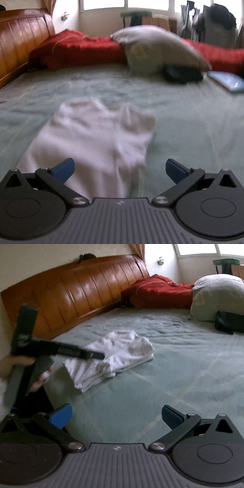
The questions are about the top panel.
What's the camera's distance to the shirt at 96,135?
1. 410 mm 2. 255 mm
2
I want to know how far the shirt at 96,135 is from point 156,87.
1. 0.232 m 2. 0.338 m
2
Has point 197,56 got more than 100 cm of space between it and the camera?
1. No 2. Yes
1
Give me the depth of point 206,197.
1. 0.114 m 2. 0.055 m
2
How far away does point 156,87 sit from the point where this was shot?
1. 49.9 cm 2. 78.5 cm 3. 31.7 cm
1
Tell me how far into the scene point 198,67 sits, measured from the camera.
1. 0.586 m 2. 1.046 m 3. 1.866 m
1
